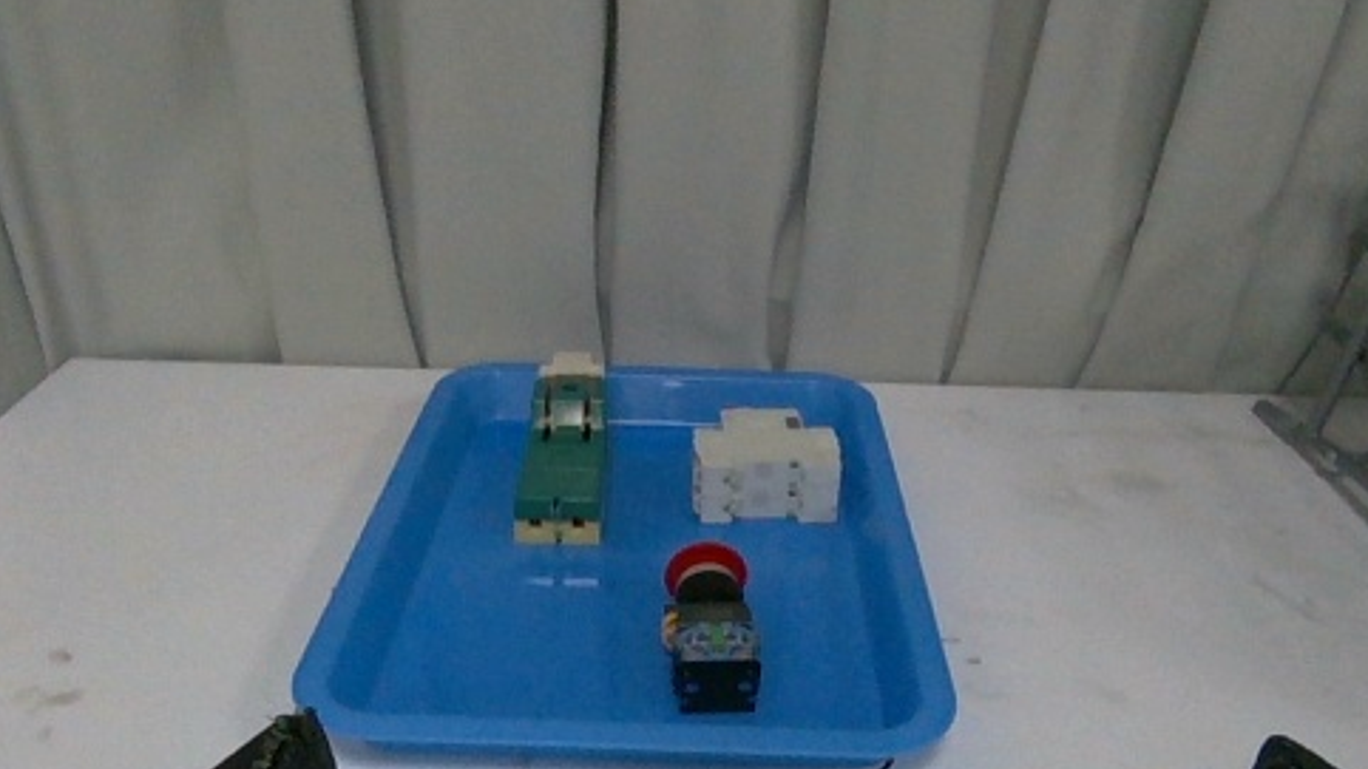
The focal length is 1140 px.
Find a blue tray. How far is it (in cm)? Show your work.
Pixel: (447, 656)
Endpoints: (355, 547), (924, 577)
Span in pixels = √((924 − 355)² + (577 − 547)²) = 570 px
True span ≈ 26.2 cm
Depth = focal length × true span / span in pixels = 1140 × 26.2 / 570 = 52.4 cm
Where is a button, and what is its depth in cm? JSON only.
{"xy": [713, 620], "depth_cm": 48.2}
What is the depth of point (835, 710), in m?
0.484
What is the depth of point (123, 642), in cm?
51.6
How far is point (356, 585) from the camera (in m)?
0.498
